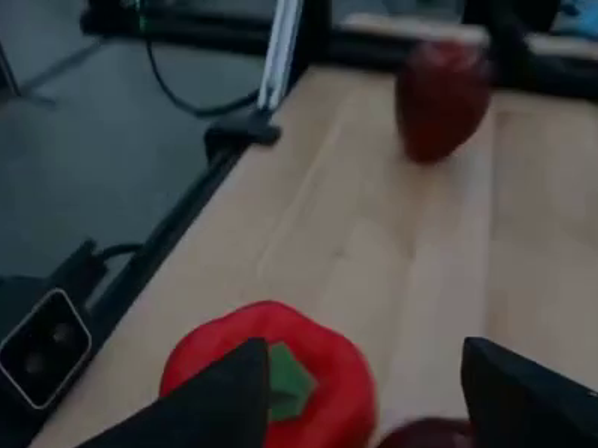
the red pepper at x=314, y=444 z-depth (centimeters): 15
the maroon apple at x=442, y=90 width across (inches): 3
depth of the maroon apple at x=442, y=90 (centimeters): 34
